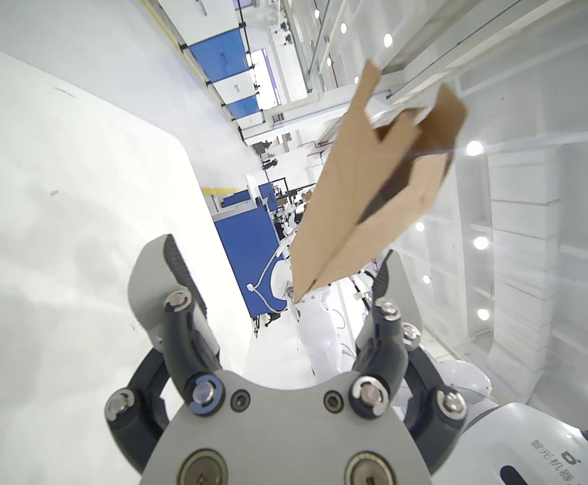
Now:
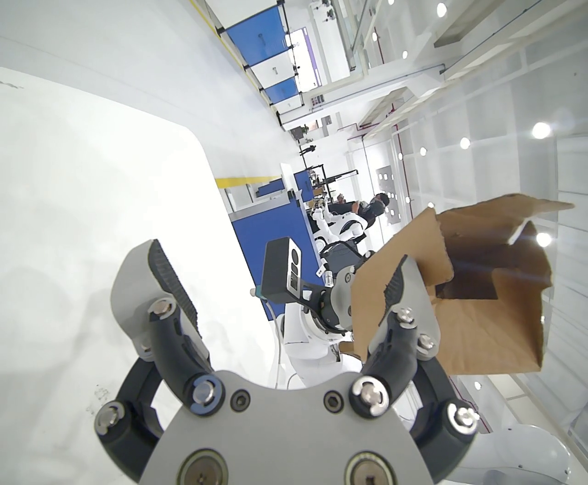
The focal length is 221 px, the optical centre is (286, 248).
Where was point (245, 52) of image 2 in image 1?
[208, 69]
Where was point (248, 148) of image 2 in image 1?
[213, 160]
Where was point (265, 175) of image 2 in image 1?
[229, 187]
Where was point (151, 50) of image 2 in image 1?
[118, 63]
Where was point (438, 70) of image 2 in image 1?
[385, 96]
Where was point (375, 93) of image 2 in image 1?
[330, 114]
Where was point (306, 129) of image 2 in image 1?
[267, 144]
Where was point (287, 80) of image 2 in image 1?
[249, 98]
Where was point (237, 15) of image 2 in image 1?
[199, 34]
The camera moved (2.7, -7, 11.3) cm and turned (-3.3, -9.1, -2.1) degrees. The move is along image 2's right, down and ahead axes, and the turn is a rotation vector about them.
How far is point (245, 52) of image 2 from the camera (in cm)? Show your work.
Match in image 1: (208, 69)
Lens distortion: too large to triangulate
Estimated depth ≈ 382.5 cm
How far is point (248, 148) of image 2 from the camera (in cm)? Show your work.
Match in image 1: (213, 160)
Lens distortion: small
Without the rotation = (213, 160) rotated by (3.3, 9.1, 2.1) degrees = (252, 147)
Disparity in x = 252 - 248 = 4 px, too small to triangulate
Estimated depth ≈ 331.8 cm
